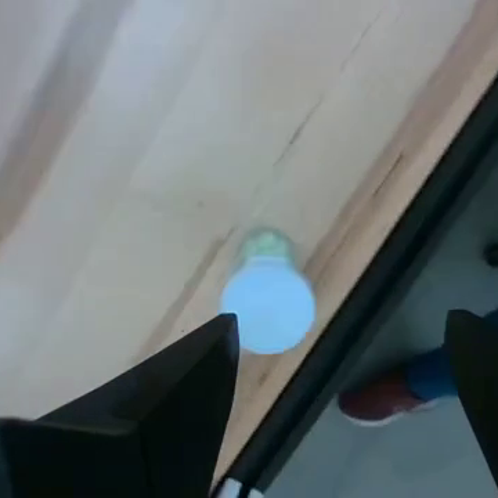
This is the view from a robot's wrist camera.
[INFO] the white-capped bottle horizontal side vs hand: Left.
[INFO] TCP approach offset of the white-capped bottle: 1.6 centimeters.
